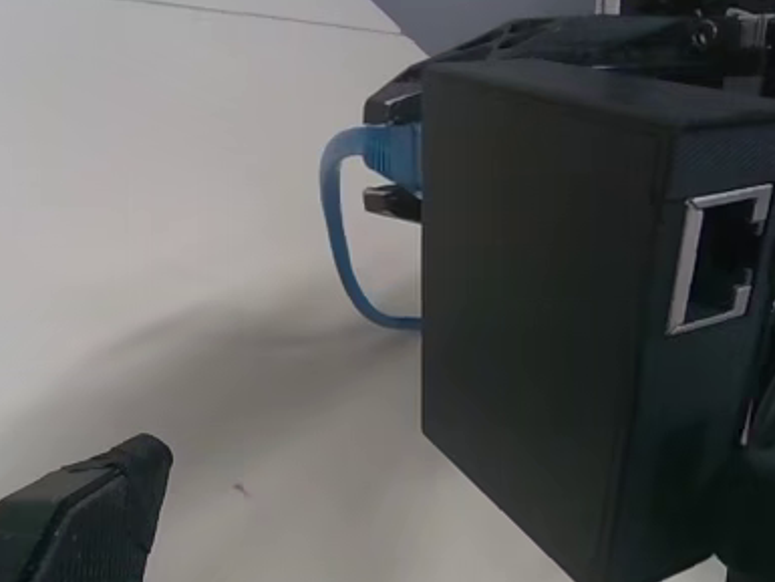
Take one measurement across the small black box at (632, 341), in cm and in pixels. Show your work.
Real size ~ 4.9 cm
Opposite edges: (423, 307), (755, 362)
Apparent size = sqrt((755 - 423)**2 + (362 - 307)**2) = 337 px
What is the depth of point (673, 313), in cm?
8.9
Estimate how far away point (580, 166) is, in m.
0.091
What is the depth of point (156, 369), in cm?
22.1
